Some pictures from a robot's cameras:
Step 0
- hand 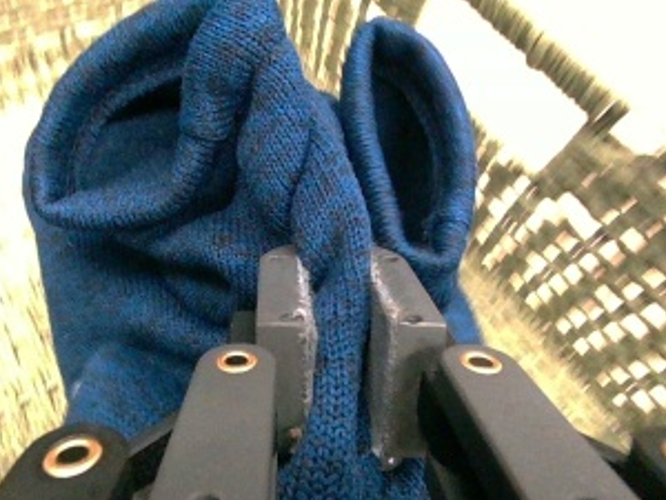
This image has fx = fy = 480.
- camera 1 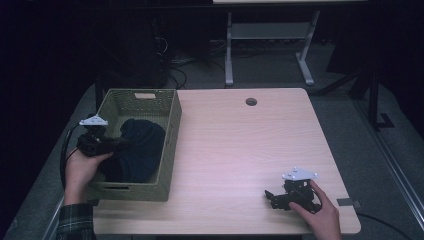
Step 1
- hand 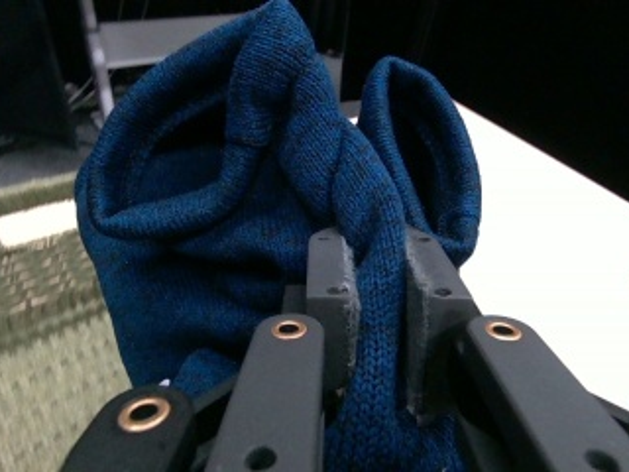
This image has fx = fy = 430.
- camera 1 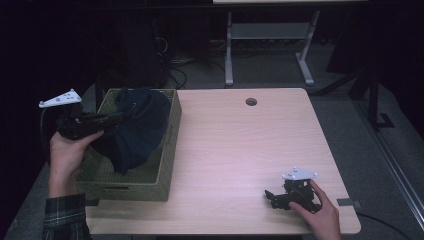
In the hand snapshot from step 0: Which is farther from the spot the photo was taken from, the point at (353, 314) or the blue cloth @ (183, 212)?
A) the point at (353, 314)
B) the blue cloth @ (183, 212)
B)
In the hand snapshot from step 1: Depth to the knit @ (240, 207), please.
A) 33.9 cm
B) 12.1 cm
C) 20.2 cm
B)
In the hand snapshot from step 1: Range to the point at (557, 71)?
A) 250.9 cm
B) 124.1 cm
B)
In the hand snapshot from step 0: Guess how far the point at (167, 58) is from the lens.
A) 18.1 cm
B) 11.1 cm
B)
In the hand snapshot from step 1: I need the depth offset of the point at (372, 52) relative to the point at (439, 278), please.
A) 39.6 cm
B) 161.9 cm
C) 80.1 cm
B)
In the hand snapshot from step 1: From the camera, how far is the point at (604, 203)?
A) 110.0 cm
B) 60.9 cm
B)
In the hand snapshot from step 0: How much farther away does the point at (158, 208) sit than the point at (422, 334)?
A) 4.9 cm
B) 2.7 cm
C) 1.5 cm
B)
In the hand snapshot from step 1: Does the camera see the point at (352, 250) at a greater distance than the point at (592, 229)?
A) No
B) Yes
A)
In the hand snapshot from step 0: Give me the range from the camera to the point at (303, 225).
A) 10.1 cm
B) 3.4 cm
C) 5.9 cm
A)
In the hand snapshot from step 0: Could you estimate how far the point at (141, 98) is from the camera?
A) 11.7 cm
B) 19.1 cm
A)
